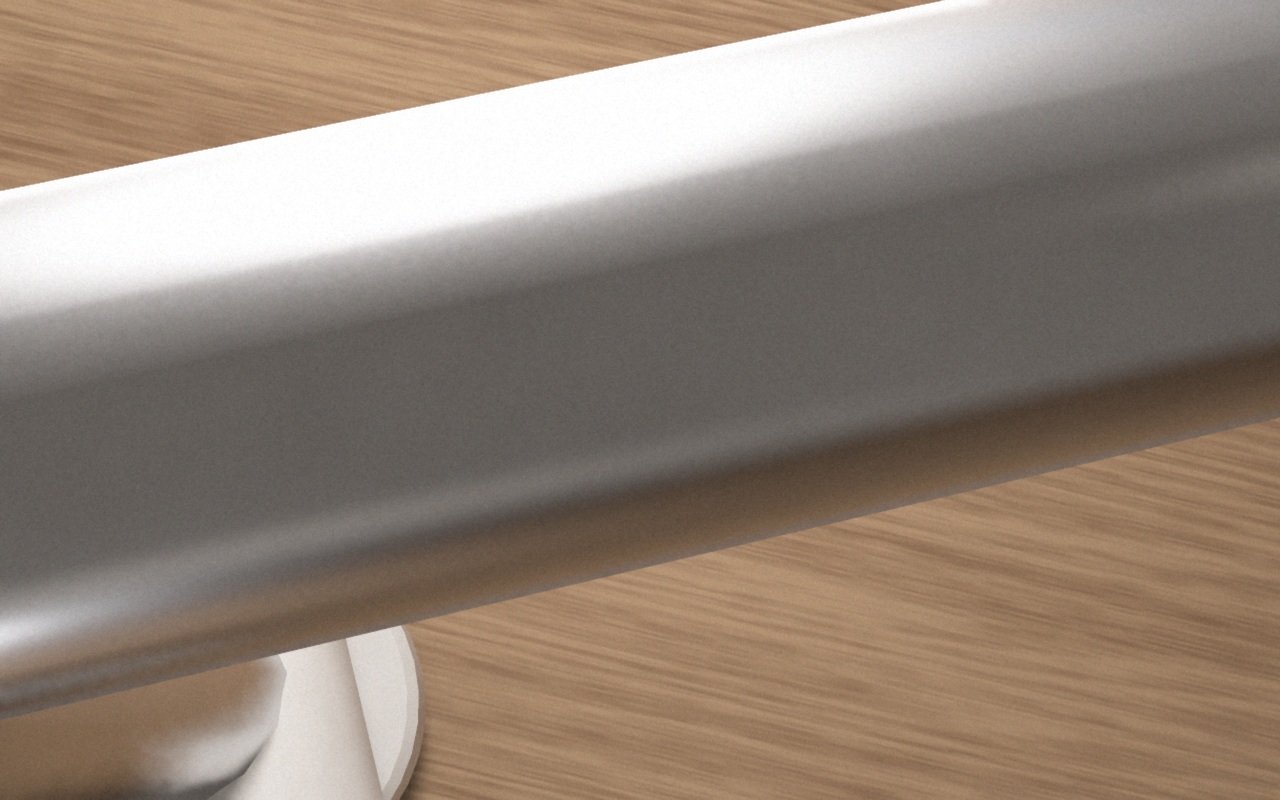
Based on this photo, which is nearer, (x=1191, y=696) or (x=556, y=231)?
(x=556, y=231)

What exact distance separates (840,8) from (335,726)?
381 millimetres

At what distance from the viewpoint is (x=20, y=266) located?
289 millimetres

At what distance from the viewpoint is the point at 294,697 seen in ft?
2.25

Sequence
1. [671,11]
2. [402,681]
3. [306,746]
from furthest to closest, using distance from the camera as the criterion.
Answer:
[671,11]
[402,681]
[306,746]

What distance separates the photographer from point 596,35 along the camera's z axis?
34.37 inches

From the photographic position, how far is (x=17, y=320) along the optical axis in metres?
0.28

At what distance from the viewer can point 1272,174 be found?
303 millimetres

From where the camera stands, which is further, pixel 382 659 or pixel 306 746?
pixel 382 659

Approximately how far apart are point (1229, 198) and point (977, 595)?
1.757 ft

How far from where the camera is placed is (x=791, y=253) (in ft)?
0.96

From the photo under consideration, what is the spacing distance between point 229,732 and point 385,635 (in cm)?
15.5

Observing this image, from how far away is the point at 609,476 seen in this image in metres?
0.30

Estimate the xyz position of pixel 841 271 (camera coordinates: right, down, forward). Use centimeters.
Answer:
(2.9, -1.8, 29.5)

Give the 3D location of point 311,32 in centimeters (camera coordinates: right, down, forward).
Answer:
(-14.0, -15.6, 87.3)

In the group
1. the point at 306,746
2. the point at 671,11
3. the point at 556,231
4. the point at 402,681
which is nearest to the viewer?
the point at 556,231

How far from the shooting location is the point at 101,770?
1.809 feet

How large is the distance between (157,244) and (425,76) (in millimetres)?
590

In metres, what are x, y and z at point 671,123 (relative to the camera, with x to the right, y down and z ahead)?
(0.005, -0.041, 0.302)

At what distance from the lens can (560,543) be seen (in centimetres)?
30.3

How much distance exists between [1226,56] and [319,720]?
458 mm

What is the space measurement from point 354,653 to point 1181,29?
53.3 centimetres

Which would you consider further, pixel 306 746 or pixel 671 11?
pixel 671 11
